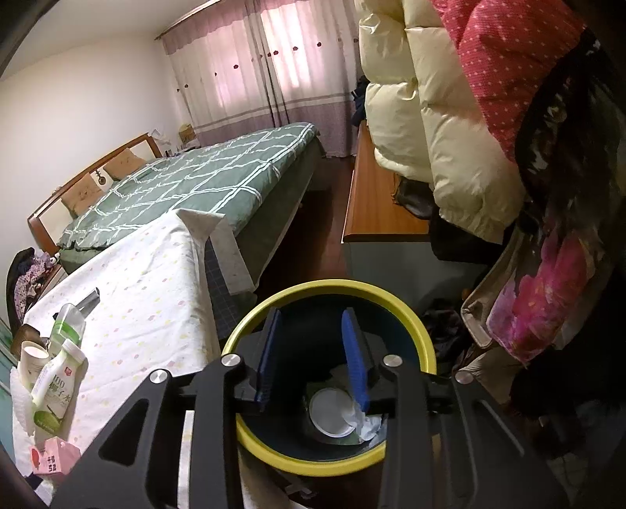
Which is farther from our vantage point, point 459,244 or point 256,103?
point 256,103

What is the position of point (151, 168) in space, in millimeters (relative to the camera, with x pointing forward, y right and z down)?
(2041, -1708, -931)

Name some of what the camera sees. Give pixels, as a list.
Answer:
- white-and-green plastic bottle (53, 396)

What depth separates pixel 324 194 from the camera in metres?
2.24

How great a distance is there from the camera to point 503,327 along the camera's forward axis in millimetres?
180

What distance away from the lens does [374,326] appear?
0.985ft

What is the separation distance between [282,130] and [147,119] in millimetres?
2109

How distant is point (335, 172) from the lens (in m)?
2.51

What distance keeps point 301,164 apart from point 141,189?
138.1 cm

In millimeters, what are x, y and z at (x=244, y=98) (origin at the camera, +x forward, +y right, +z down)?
(2451, -822, -1966)

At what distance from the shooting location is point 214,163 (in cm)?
151.1

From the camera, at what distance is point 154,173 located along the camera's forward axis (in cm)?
194.7

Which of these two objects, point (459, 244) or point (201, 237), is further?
point (201, 237)

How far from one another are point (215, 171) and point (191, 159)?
0.85 meters

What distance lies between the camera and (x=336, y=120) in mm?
2409

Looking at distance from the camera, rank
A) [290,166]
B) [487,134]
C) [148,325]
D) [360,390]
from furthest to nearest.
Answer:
1. [290,166]
2. [148,325]
3. [487,134]
4. [360,390]

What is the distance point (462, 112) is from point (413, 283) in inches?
21.47

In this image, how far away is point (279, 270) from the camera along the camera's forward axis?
1535 mm
